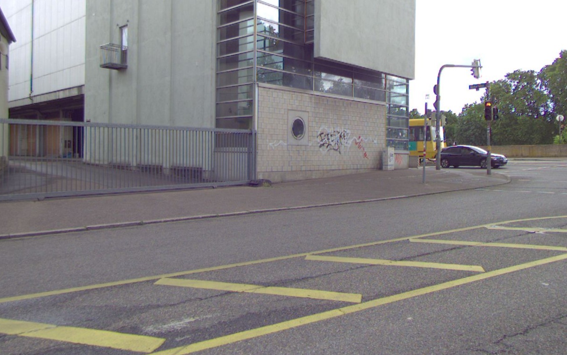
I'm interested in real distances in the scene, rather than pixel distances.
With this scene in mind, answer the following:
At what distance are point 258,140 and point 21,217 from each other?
32.2 feet

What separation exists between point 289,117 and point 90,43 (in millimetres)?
14273

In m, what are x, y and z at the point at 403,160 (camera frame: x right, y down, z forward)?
(6.60, -0.91, 26.08)

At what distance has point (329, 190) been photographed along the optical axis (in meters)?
14.5

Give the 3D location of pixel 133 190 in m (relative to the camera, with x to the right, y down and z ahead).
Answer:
(-4.52, 0.36, 13.77)

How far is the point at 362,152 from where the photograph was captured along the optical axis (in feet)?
75.6

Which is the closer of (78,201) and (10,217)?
(10,217)

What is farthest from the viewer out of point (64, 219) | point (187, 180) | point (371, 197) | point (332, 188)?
point (187, 180)

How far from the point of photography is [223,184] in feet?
52.0

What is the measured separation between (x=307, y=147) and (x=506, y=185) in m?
7.67

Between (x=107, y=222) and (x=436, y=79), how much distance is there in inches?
882

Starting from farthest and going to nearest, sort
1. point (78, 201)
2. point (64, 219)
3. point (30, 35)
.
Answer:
point (30, 35) > point (78, 201) > point (64, 219)

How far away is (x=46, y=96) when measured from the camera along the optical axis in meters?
34.7

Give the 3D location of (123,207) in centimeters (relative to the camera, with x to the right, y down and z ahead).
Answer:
(-369, 66, 1057)

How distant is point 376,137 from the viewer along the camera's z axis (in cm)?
2403

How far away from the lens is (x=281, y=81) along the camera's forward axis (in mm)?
18518

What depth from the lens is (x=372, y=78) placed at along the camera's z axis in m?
23.6

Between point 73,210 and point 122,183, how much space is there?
19.2 feet

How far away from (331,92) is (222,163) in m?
6.16

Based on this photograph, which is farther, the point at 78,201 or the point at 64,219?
the point at 78,201

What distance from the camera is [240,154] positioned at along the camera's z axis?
702 inches

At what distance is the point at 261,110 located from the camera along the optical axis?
1775cm

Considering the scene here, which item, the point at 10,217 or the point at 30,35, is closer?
the point at 10,217
